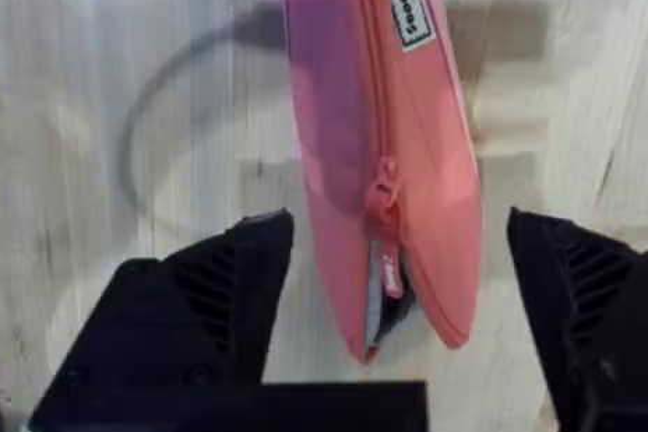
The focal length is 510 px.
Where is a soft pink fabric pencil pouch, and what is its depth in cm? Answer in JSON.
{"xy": [388, 167], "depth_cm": 20.4}
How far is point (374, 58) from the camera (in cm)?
19.2
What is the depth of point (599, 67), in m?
0.294
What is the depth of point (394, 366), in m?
0.359
